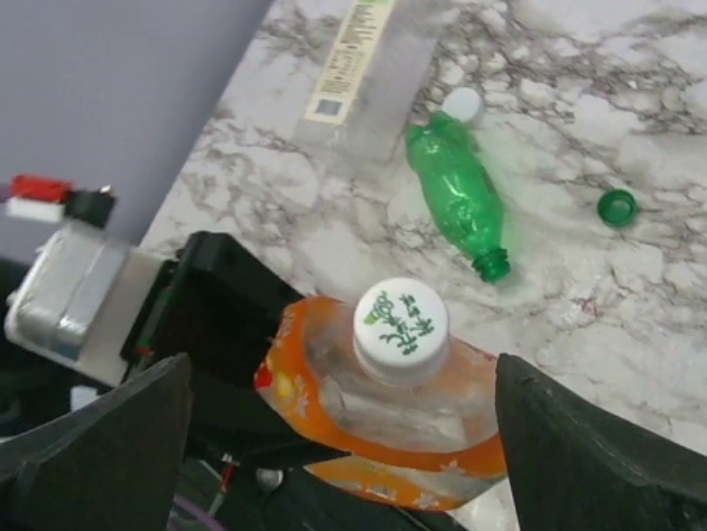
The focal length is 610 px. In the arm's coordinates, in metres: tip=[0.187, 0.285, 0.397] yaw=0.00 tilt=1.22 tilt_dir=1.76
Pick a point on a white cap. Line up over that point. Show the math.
White cap: pixel (402, 316)
Spot straight below the gripper: (462, 407)
Gap right in the image ~ 0.002 m
Gap up in the image ~ 0.021 m
Image right, in the arm's axes = (cos(yaw), sin(yaw)) = (cos(0.00), sin(0.00)) = (1.000, 0.000)
Image up, in the arm's axes = (-sin(yaw), cos(yaw)) = (0.000, 1.000)
Move = gap right * image right + gap up * image up = 0.002 * (1.000, 0.000) + 0.021 * (0.000, 1.000) = (0.002, 0.021) m
Goal = tip + move = (0.187, 0.285) + (0.002, 0.021) = (0.189, 0.306) m
Distance to move = sqrt(0.002**2 + 0.021**2) = 0.021 m
Lined up already (within 0.02 m)? 0.021 >= 0.02, so no
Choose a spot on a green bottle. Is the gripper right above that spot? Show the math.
Green bottle: pixel (458, 189)
Spot straight below the gripper: (462, 407)
Gap right in the image ~ -0.074 m
Gap up in the image ~ 0.213 m
Image right, in the arm's axes = (cos(yaw), sin(yaw)) = (cos(0.00), sin(0.00)) = (1.000, 0.000)
Image up, in the arm's axes = (-sin(yaw), cos(yaw)) = (0.000, 1.000)
Move = gap right * image right + gap up * image up = -0.074 * (1.000, 0.000) + 0.213 * (0.000, 1.000) = (-0.074, 0.213) m
Goal = tip + move = (0.187, 0.285) + (-0.074, 0.213) = (0.113, 0.498) m
Distance to move = sqrt((-0.074)**2 + 0.213**2) = 0.225 m
Lined up (within 0.02 m)? 0.225 >= 0.02, so no
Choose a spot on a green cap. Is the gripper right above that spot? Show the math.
Green cap: pixel (617, 204)
Spot straight below the gripper: (462, 407)
Gap right in the image ~ 0.045 m
Gap up in the image ~ 0.189 m
Image right, in the arm's axes = (cos(yaw), sin(yaw)) = (cos(0.00), sin(0.00)) = (1.000, 0.000)
Image up, in the arm's axes = (-sin(yaw), cos(yaw)) = (0.000, 1.000)
Move = gap right * image right + gap up * image up = 0.045 * (1.000, 0.000) + 0.189 * (0.000, 1.000) = (0.045, 0.189) m
Goal = tip + move = (0.187, 0.285) + (0.045, 0.189) = (0.232, 0.474) m
Distance to move = sqrt(0.045**2 + 0.189**2) = 0.194 m
Lined up (within 0.02 m)? 0.194 >= 0.02, so no
